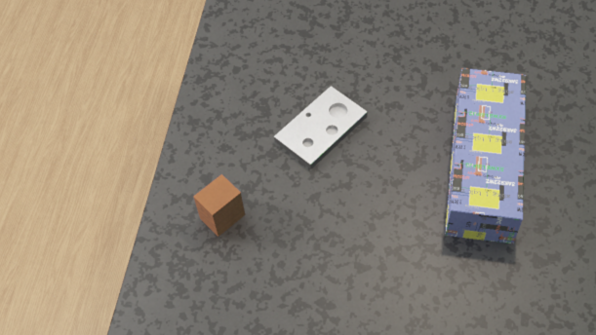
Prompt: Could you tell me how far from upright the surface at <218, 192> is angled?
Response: 90°

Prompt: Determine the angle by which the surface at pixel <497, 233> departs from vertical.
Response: 0°

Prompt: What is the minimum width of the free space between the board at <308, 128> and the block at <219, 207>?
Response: 9.3 cm

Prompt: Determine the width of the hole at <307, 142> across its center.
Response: 1.4 cm

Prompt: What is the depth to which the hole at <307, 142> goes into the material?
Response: 0.8 cm

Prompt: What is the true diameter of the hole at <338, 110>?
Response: 2.3 cm

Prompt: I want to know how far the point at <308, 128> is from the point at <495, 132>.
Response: 22.1 cm

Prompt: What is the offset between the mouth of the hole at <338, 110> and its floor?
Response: 0.7 cm

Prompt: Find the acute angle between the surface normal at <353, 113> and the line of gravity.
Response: 0°

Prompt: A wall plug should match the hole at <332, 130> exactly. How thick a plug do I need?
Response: 1.5 cm

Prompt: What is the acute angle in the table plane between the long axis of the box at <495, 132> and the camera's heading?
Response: 14°

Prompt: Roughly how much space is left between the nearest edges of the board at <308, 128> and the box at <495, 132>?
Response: 10.7 cm

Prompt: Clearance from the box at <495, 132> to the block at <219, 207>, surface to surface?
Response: 22.8 cm

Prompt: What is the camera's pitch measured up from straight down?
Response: 32°

